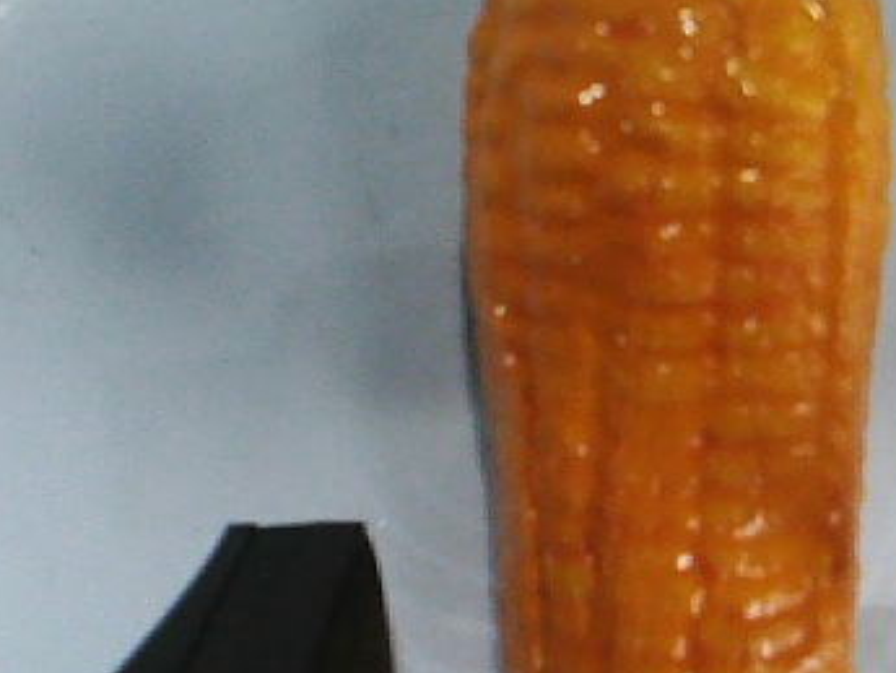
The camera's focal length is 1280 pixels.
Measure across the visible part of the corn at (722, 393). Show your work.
Real size ≈ 3.8 cm
Endpoints: (486, 393), (866, 393)
Apparent size = 866 - 486 = 380 px
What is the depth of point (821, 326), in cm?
11.9
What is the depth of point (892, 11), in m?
0.153
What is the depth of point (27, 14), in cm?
15.3
